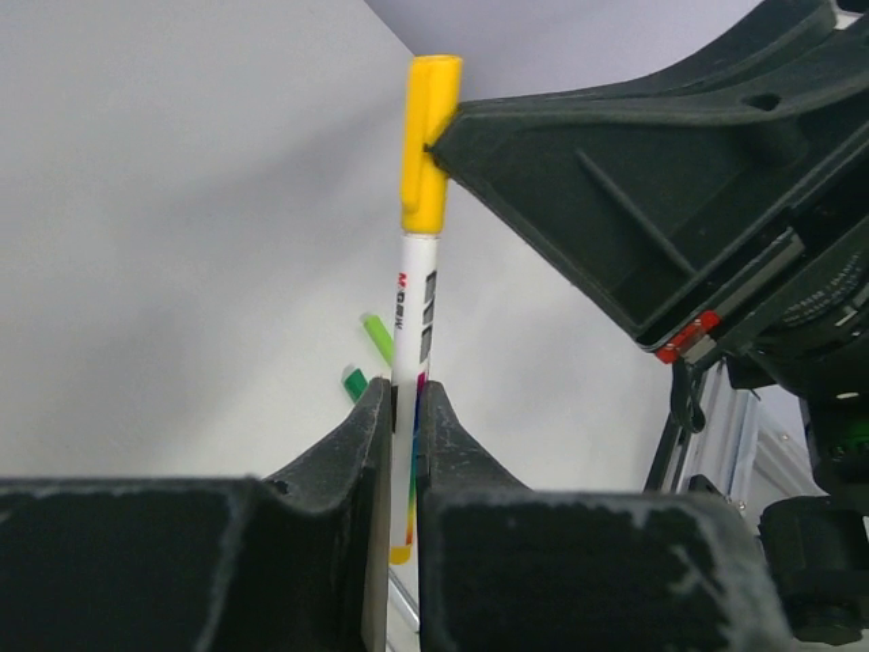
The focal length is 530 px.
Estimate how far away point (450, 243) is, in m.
0.482
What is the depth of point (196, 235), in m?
0.354
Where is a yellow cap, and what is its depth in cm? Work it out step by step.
Location: (436, 75)
Edge pixels: (416, 233), (437, 56)
Size in pixels = √((437 − 416)² + (233 − 56)²) = 178 px
True size ≈ 4.0 cm
Distance = focal length × true size ÷ size in pixels = 530 × 4.0 ÷ 178 = 11.9 cm
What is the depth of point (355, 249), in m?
0.420
